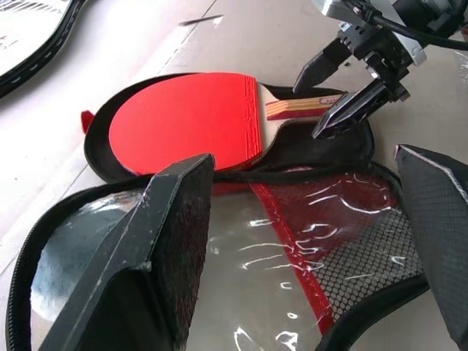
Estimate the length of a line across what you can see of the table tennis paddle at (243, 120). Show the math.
Real size ≈ 19.3 cm
Edge pixels: (110, 126), (318, 117)
Apparent size = √((318 − 110)² + (126 − 117)²) = 208 px
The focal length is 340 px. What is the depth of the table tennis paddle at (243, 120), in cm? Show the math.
Depth = focal length × real size / apparent size = 340 × 19.3 / 208 = 31.5 cm
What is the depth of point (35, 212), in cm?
26.1
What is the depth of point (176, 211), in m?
0.070
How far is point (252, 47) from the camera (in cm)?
43.5
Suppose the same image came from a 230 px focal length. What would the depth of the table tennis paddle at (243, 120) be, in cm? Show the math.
Depth = focal length × real size / apparent size = 230 × 19.3 / 208 = 21.3 cm
